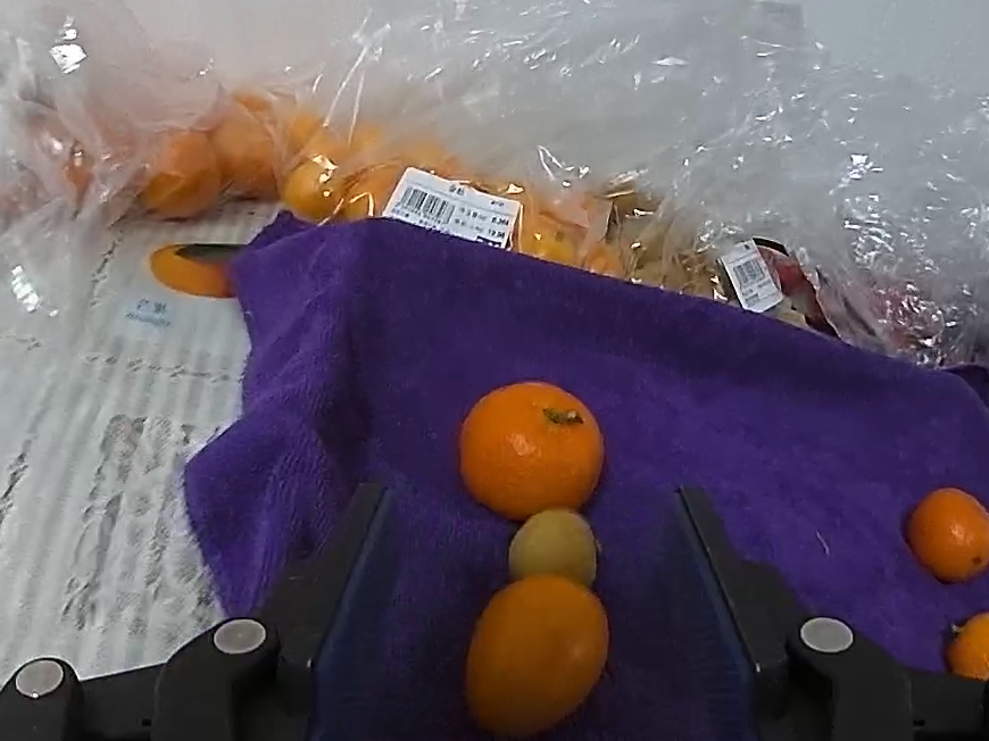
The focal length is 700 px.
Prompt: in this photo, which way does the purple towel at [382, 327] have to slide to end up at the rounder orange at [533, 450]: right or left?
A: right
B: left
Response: A

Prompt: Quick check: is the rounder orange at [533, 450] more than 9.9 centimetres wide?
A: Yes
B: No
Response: B

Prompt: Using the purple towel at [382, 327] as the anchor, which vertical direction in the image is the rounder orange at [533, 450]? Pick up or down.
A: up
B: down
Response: B

